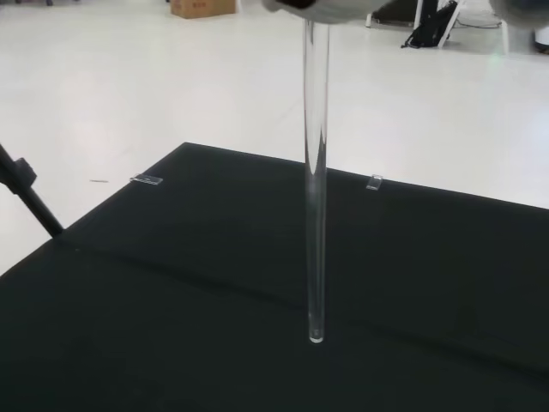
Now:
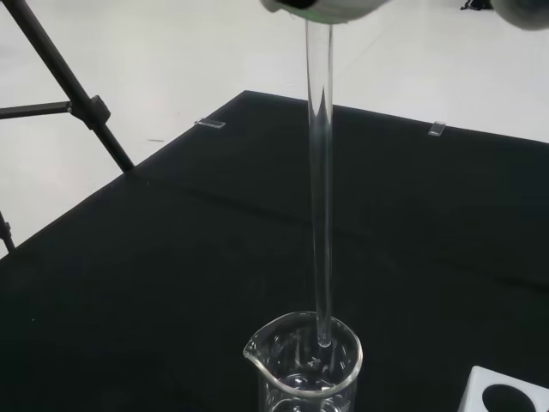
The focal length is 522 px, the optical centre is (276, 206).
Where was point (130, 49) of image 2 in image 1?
[75, 86]
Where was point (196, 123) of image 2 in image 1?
[132, 179]
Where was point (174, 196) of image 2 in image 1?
[104, 265]
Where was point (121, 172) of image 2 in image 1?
[47, 238]
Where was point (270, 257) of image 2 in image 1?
[205, 333]
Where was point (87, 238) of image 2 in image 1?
[6, 317]
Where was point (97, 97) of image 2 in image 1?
[22, 160]
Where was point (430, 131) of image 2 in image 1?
[368, 185]
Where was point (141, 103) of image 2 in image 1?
[84, 142]
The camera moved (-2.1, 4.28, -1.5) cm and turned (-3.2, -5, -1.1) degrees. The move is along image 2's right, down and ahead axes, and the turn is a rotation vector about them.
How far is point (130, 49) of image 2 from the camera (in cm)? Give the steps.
Match in image 1: (75, 86)
Lens distortion: small
Without the rotation = (75, 86) rotated by (3.2, 5, 1.1) degrees = (126, 55)
Parallax in y = 55 − 49 = 6 px, too small to triangulate
Depth ≈ 326.5 cm
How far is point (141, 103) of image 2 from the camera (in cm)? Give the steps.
Match in image 1: (84, 142)
Lens distortion: small
Without the rotation = (84, 142) rotated by (3.2, 5, 1.1) degrees = (134, 111)
Parallax in y = 111 − 103 = 8 px, too small to triangulate
Depth ≈ 256.9 cm
